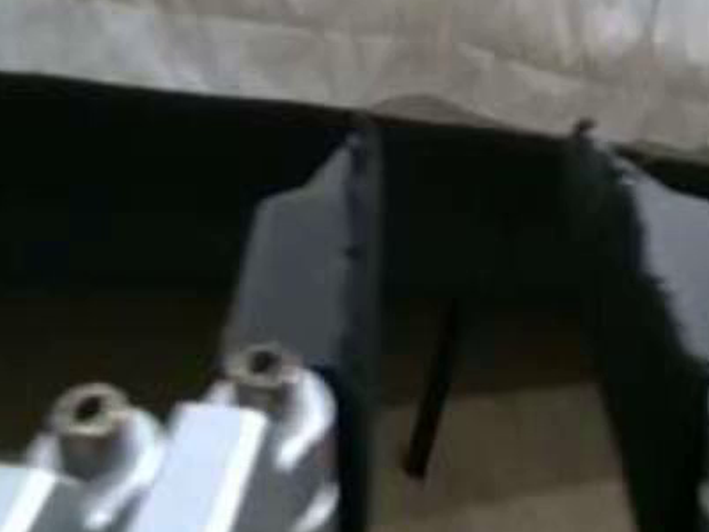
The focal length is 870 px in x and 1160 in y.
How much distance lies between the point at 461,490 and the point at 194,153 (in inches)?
19.04

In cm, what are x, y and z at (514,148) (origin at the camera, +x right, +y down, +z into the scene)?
(15.8, -8.7, 83.1)

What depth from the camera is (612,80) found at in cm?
78.1

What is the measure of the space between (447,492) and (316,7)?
1.673 ft

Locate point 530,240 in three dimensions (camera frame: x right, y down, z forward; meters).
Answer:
(0.186, -0.021, 0.894)

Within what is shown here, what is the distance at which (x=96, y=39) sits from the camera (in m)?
0.509

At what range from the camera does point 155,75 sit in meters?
0.533

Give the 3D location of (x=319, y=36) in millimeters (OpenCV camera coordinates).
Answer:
(-23, -119, 591)

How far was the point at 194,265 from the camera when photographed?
66.6cm

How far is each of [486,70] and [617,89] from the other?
0.542 feet

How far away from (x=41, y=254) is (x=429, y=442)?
0.487 metres

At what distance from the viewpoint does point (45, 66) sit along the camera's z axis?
49.9 centimetres

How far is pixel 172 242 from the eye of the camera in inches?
25.49

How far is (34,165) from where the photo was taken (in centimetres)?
57.0

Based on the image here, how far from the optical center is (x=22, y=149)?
56.1cm

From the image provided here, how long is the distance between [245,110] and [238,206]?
0.204 feet

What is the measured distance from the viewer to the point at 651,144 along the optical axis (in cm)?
86.2
